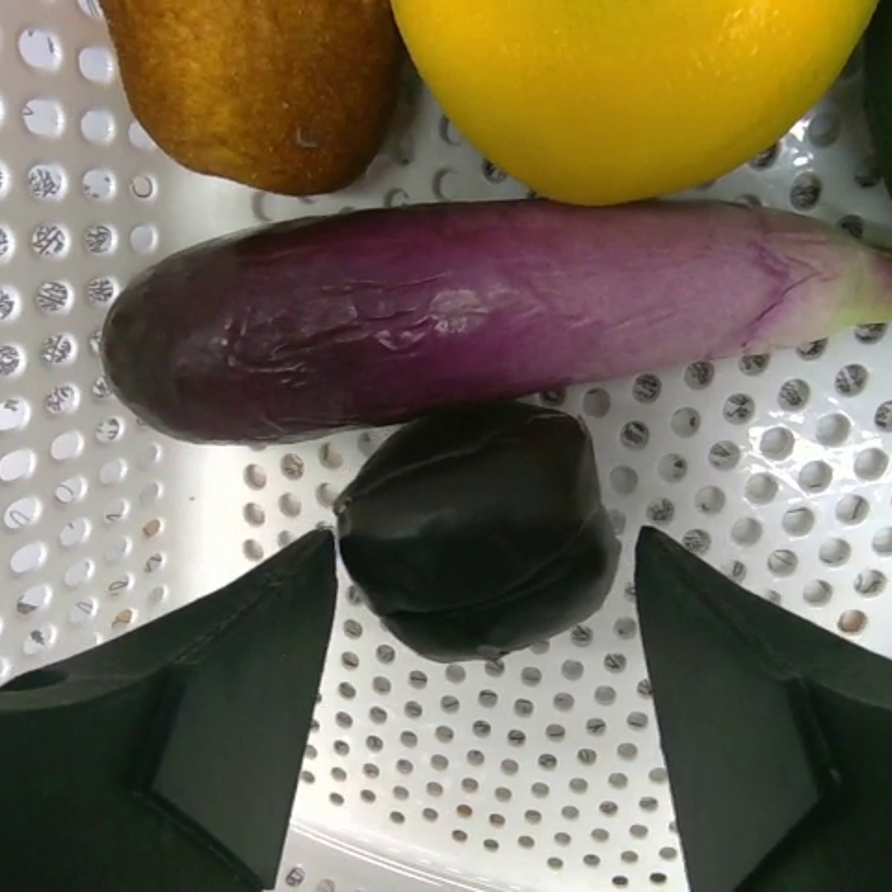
1. If the photo were read like a map with north at the top, which of the lemon or the eggplant would be further south? Answer in JSON.
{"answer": "the eggplant"}
2. A horizontal scan of the image sees the kiwi before the eggplant. At which edge, right or left, does the scan finish? Answer in JSON.
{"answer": "right"}
3. Looking through the back of a transparency of this image, is the lemon on the right or left of the eggplant? Answer in JSON.
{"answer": "left"}
4. Where should a robot be, right or left of the kiwi, to push it away from the side edge of the picture it's nearest? Answer in JSON.
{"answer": "left"}
5. If y counts upward from the bottom of the image, does max(y of the eggplant, y of the kiwi) equal the y of the eggplant? Answer in JSON.
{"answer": "no"}
6. Measuring sideways from the lemon, which edge of the frame, left or right, could a ruler reach in the shortest distance? Answer in JSON.
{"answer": "right"}
